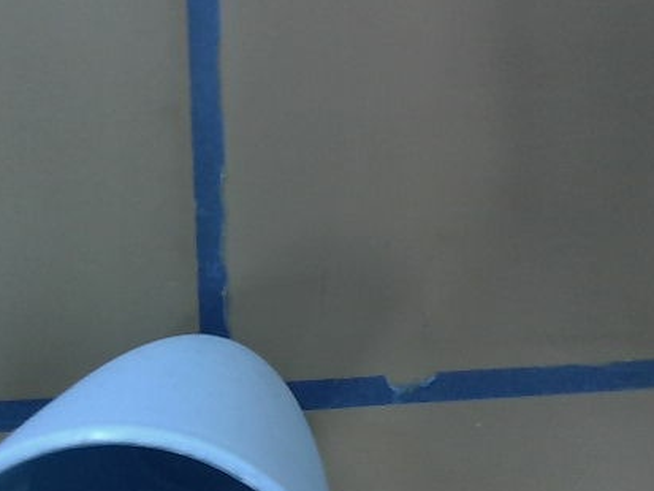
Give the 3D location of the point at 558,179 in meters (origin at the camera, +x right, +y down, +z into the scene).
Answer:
(0.074, -0.021, 0.243)

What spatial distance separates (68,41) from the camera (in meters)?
0.22

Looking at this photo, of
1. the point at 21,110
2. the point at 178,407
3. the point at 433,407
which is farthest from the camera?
the point at 433,407

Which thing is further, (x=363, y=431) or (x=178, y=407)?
(x=363, y=431)

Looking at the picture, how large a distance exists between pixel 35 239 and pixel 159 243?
1.48 inches

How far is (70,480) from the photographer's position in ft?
0.57

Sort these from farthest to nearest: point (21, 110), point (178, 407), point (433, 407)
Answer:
point (433, 407), point (21, 110), point (178, 407)

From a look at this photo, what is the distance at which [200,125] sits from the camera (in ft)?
0.74

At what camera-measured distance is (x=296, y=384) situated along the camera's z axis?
23.3cm

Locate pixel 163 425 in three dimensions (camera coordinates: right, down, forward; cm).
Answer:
(-2.7, 3.0, 11.8)

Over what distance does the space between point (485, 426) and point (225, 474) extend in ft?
0.28

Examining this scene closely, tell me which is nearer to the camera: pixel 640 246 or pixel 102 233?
pixel 102 233

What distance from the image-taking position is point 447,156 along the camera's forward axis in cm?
23.8

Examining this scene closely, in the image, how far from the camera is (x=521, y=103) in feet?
0.79

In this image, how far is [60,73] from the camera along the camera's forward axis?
220 mm

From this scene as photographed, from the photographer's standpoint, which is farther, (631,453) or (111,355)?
(631,453)

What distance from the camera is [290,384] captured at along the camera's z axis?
0.23 meters

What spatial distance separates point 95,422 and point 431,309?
141 mm

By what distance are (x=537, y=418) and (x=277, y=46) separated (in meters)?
0.15

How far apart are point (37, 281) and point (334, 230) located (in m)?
0.09

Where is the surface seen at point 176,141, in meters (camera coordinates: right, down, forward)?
(-0.046, -0.032, 0.226)

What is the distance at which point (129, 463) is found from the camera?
0.20m
